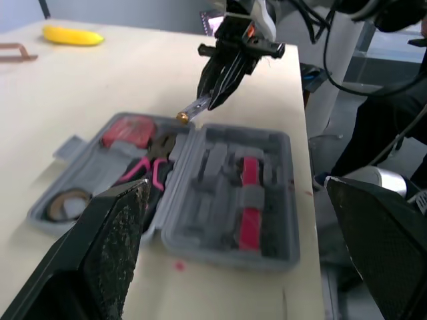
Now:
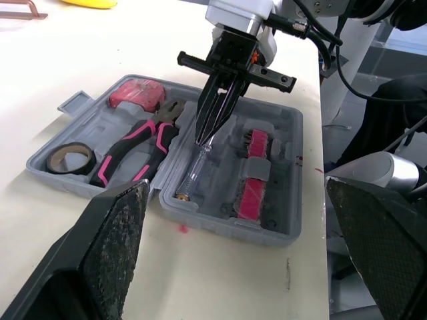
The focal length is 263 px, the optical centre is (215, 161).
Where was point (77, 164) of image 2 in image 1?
[77, 210]
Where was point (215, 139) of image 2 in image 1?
[209, 170]
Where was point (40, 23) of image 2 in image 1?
[30, 66]
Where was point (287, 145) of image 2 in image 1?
[278, 169]
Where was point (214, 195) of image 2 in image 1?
[213, 227]
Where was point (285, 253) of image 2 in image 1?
[287, 279]
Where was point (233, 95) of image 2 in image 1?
moved
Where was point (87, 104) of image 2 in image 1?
[80, 147]
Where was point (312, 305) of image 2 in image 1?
out of view
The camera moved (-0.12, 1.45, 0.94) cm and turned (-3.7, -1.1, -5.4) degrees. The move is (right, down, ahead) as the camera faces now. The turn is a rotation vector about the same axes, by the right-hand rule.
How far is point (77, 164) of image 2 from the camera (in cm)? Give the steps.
In image 1: (77, 210)
Lens distortion: small
Corrected for the turn = (77, 210) rotated by (3.7, 1.1, 5.4) degrees = (81, 180)
Parallax in y = 180 - 164 = 16 px
Pixels from centre = 180 - 161 = 19 px
Depth = (focal length · move down - pixels from centre · move ahead) / parallax = (263 · 1.45 - 19 · 0.94) / 16 = (381.35 - 17.86) / 16 = 363.49 / 16 = 22.7 cm
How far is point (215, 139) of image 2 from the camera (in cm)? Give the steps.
In image 1: (209, 170)
Lens distortion: small
Corrected for the turn = (209, 170) rotated by (3.7, 1.1, 5.4) degrees = (214, 153)
Parallax in y = 153 - 139 = 14 px
Pixels from centre = 153 - 161 = -8 px
Depth = (focal length · move down - pixels from centre · move ahead) / parallax = (263 · 1.45 - (-8) · 0.94) / 14 = (381.35 - (-7.52)) / 14 = 388.87 / 14 = 27.8 cm
